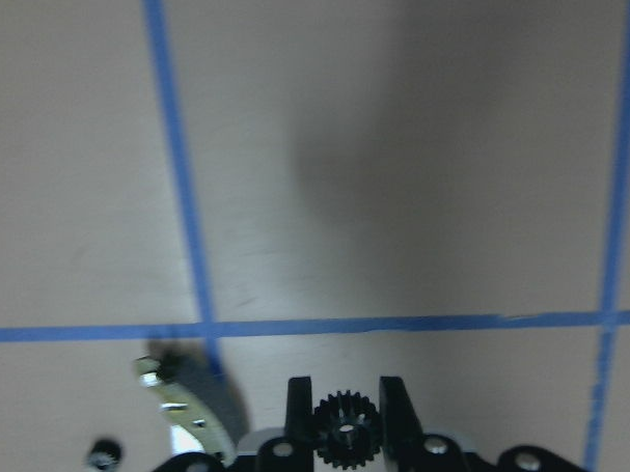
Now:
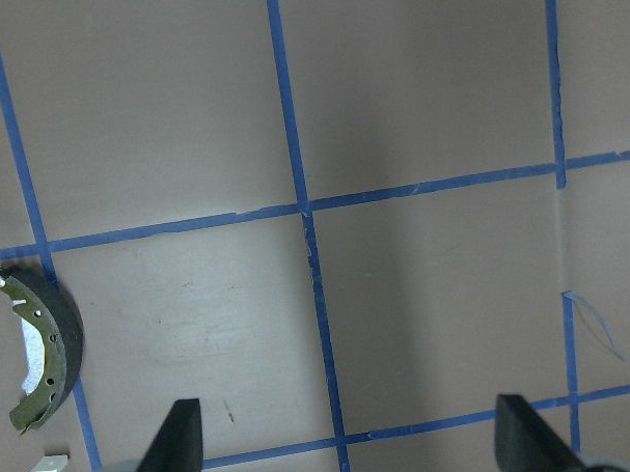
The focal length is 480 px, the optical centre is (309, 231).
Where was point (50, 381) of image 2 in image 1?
out of view
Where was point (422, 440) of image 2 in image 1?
out of view
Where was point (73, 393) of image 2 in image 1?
out of view
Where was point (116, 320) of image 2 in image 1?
hidden
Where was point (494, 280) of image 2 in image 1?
out of view
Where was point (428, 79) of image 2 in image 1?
out of view
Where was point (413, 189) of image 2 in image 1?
out of view
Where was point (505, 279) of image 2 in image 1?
out of view
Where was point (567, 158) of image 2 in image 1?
out of view
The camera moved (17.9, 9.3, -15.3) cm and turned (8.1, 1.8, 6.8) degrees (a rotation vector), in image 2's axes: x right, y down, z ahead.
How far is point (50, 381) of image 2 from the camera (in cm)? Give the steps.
Same point in image 1: out of view, so can't triangulate
Depth ≈ 43.4 cm
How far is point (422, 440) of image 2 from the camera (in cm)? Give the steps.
Same point in image 1: out of view, so can't triangulate
Depth ≈ 48.3 cm
